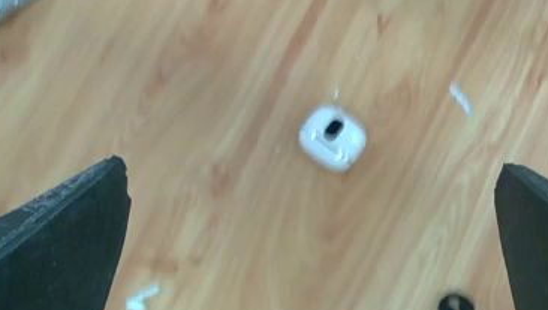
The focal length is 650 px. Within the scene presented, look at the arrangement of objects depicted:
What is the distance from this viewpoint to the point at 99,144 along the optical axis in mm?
619

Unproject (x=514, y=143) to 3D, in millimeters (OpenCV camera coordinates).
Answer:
(193, -10, 510)

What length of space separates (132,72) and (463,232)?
338mm

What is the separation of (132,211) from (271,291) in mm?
147

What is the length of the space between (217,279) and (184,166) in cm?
10.3

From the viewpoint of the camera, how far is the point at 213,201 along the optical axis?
0.571m

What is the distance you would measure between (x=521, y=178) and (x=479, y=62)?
0.430 meters

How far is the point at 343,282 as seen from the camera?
0.524 meters

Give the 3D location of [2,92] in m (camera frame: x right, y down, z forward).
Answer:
(-0.271, -0.064, 0.662)

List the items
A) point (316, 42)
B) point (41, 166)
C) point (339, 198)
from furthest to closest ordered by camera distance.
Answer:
1. point (41, 166)
2. point (316, 42)
3. point (339, 198)

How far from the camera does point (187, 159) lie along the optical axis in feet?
1.928

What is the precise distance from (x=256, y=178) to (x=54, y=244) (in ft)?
1.491

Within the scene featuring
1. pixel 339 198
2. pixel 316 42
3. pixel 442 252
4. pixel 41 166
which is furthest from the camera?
pixel 41 166

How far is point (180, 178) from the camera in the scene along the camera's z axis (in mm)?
585

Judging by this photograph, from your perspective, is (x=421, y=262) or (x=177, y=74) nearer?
(x=421, y=262)

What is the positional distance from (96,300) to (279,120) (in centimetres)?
44.3

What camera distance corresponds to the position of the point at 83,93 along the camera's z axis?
25.00 inches

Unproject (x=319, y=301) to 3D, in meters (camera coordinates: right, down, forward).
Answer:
(0.037, 0.116, 0.526)

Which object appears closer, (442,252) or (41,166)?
(442,252)

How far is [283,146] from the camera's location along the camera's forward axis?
22.21 inches

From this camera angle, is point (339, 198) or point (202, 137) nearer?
point (339, 198)

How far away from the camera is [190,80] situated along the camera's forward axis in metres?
0.606

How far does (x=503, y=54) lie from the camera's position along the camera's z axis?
20.77 inches
